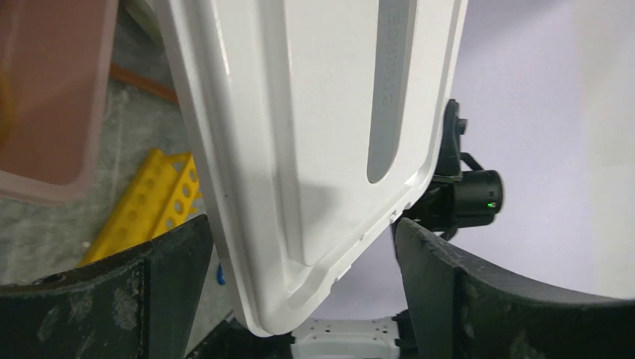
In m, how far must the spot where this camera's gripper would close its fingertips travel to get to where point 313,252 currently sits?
0.03

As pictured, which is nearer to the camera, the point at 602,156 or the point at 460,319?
the point at 460,319

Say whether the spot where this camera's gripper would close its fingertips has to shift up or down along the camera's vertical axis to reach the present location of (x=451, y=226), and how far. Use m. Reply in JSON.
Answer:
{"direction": "down", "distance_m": 0.040}

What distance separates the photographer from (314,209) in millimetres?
158

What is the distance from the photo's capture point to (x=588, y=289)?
0.79 meters

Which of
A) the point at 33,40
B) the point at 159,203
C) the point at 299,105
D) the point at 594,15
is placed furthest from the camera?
the point at 594,15

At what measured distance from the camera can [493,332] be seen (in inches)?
2.58

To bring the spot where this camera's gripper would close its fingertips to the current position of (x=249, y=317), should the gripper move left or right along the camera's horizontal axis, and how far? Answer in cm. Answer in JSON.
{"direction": "left", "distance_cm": 2.6}

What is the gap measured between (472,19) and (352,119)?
834 mm

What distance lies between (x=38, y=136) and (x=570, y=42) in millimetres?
1023

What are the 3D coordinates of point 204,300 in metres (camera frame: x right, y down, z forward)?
(-0.212, 0.225, 0.611)

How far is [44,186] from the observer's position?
8.48 inches

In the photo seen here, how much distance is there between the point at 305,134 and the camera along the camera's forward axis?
5.38 inches

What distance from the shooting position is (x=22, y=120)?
271 mm

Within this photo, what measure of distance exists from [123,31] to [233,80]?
1.808ft

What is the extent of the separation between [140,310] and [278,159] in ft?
0.23

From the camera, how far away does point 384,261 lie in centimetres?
86.2

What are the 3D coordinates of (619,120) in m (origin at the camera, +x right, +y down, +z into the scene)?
(0.717, -0.146, 0.757)

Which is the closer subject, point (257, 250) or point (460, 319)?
point (460, 319)

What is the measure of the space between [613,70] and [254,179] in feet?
3.26

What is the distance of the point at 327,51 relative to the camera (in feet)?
0.44

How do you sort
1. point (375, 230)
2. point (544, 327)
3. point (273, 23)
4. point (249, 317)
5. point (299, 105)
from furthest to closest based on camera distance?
point (375, 230) > point (249, 317) > point (299, 105) > point (273, 23) > point (544, 327)

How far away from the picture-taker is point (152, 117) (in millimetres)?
555

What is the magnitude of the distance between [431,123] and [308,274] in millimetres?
166

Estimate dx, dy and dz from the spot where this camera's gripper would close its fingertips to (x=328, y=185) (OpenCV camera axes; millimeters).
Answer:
(12, -16, 14)

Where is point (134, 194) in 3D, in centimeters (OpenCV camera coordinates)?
(-26.4, 1.9, 46.5)

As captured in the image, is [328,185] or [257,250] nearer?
[257,250]
